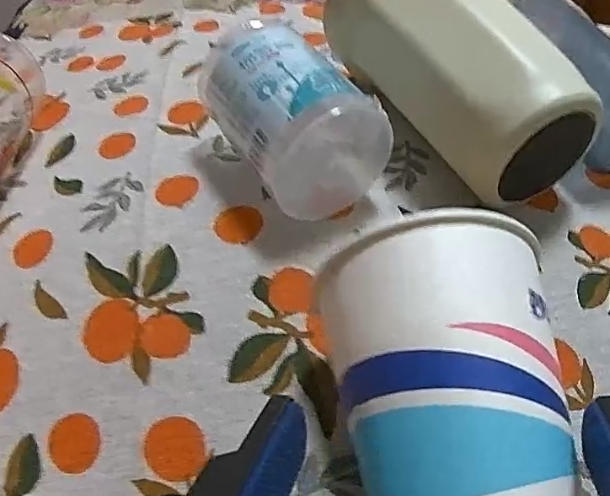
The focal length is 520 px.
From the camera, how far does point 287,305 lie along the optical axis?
0.188 meters

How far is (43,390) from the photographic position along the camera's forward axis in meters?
0.165

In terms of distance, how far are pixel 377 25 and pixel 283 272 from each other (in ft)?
0.394

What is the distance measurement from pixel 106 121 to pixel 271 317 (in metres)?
0.159

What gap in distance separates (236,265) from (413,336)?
106mm

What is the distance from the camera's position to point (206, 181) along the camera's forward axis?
0.765ft

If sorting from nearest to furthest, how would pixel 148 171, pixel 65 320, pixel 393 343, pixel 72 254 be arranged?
pixel 393 343 → pixel 65 320 → pixel 72 254 → pixel 148 171

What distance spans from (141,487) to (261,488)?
7.2 centimetres

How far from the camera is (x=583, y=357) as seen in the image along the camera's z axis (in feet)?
0.559

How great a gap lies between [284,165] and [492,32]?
0.101 metres

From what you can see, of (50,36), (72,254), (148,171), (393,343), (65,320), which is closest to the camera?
(393,343)

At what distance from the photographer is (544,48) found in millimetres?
188

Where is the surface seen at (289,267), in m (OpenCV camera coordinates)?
(-0.006, 0.008, 0.200)

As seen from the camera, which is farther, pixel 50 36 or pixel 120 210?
pixel 50 36

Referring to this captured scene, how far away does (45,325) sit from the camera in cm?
18.2

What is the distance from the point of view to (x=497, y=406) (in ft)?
0.319

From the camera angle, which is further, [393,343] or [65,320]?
[65,320]

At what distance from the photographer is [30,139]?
0.259m

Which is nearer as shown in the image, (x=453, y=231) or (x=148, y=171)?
(x=453, y=231)

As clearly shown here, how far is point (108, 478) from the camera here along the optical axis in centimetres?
14.5

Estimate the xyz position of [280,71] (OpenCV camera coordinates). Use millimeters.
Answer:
(-12, -68, 196)

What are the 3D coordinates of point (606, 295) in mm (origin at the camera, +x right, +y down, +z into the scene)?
(125, 20, 190)

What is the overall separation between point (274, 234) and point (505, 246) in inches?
4.45
